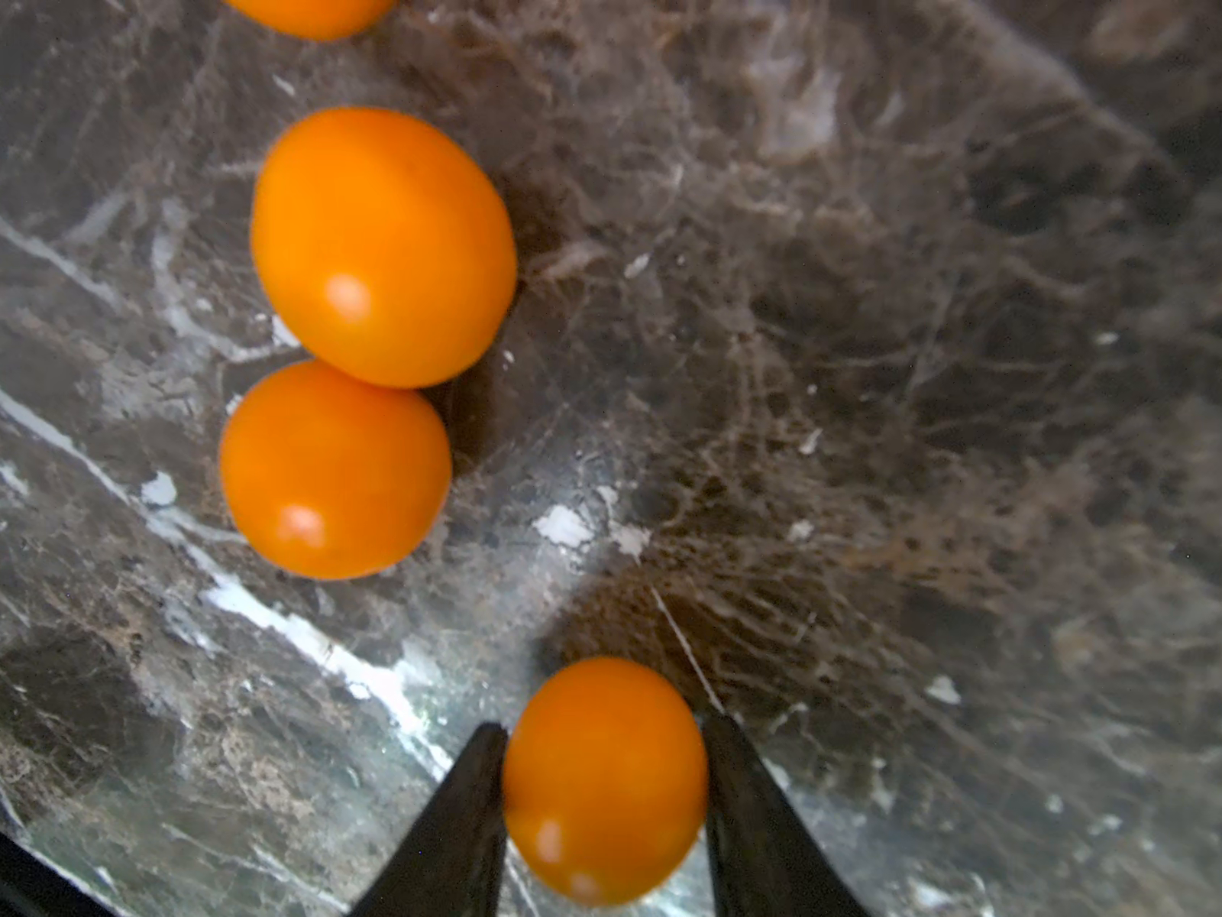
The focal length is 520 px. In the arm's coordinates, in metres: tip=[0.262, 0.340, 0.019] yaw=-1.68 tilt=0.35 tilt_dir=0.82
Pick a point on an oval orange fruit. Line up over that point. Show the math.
Oval orange fruit: pixel (603, 782)
Spot straight below the gripper: (608, 749)
Offset right in the picture ≈ 0.006 m
Offset up in the picture ≈ 0.014 m, after correcting for the viewing angle (in raw pixels, the point is below the landing spot)
Picture right, in the arm's axes = (cos(yaw), sin(yaw)) = (cos(-1.68), sin(-1.68)) = (-0.109, -0.994)
Picture up, in the arm's axes = (-sin(yaw), cos(yaw)) = (0.994, -0.109)
Move = offset right × picture right + offset up × picture up = 0.006 × (-0.109, -0.994) + 0.014 × (0.994, -0.109) = (0.013, -0.007) m
New position = tip + move = (0.262, 0.340) + (0.013, -0.007) = (0.275, 0.333) m
Distance to move = √(0.013² + (-0.007)²) = 0.015 m
Lined up to begin with (within 0.02 m)? 0.015 < 0.02, so yes
